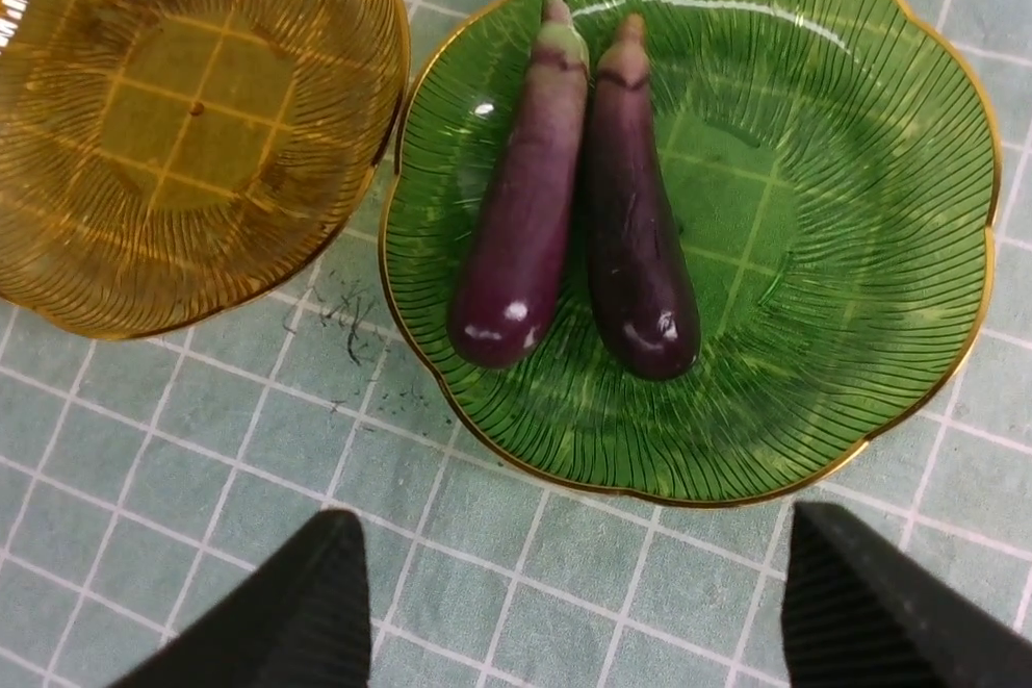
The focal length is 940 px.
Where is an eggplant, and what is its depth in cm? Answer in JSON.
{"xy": [505, 299], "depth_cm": 38.2}
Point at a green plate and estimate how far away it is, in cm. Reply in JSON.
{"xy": [828, 127], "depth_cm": 41.3}
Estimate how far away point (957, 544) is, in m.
0.373
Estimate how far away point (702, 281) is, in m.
0.412
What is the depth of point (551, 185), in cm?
39.6
